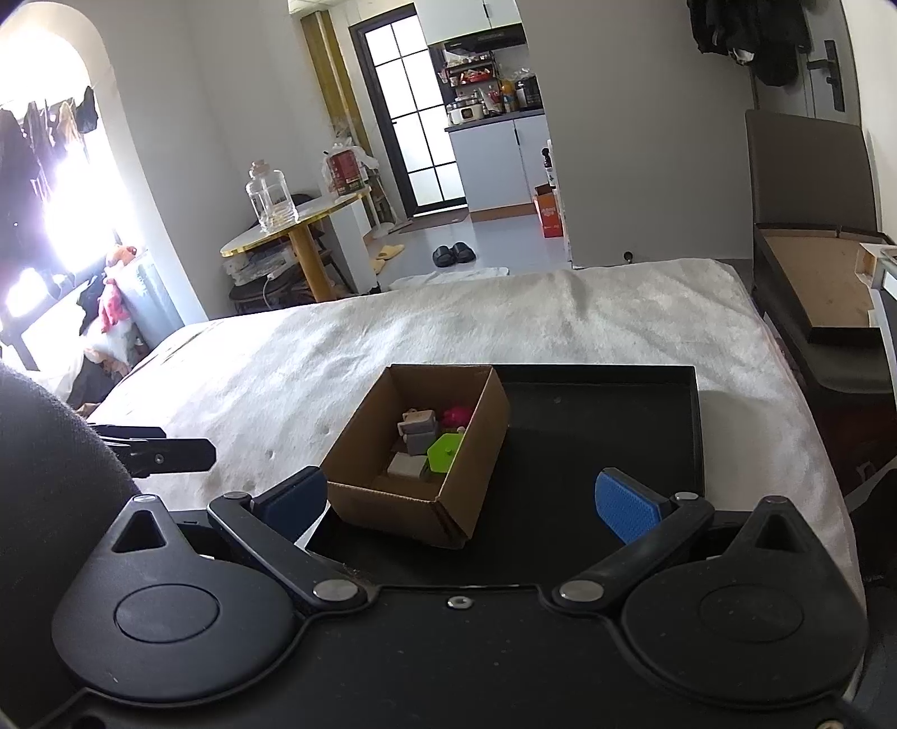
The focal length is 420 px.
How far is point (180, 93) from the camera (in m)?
1.307
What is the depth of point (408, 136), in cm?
305.2
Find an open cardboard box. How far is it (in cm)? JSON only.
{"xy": [387, 505], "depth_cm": 36.6}
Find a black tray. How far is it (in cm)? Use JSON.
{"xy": [606, 427], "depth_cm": 47.4}
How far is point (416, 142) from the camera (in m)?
3.066
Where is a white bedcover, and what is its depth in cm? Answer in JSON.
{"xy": [561, 320], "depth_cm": 71.1}
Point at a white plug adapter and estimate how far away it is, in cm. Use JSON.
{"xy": [408, 466], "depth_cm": 47.6}
